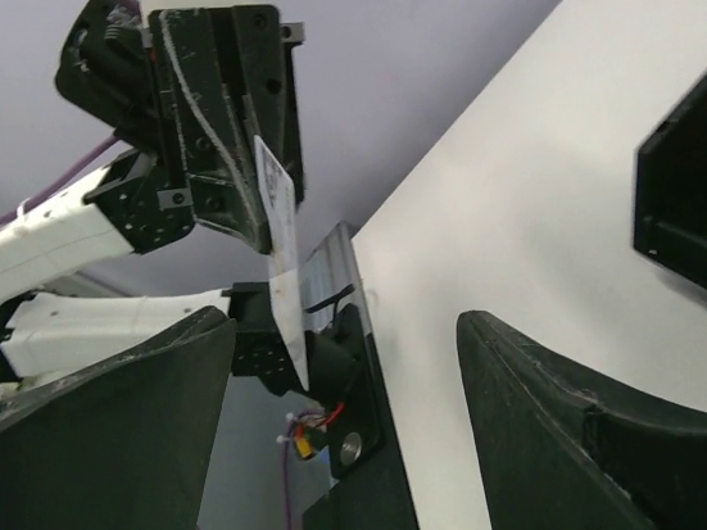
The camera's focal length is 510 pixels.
(1) Need depth of the point at (619, 107) from the camera. (in millimetres) Digits only.
Solution: 411
(2) From the camera's point of view, is the point at (418, 392) or the point at (601, 341) farther away?
Solution: point at (418, 392)
(3) Distance from the point at (365, 324) to the point at (386, 448)? (in millimetres) Digits only.
Solution: 156
(4) Quick one: depth of the point at (386, 448)? (in millimetres) Digits only.
Solution: 436
(5) am i right that the point at (365, 324) is further from camera than the point at (580, 209)
Solution: yes
(6) Tell me the distance from the camera to the point at (343, 504). (in millimetres) Digits only.
Solution: 448
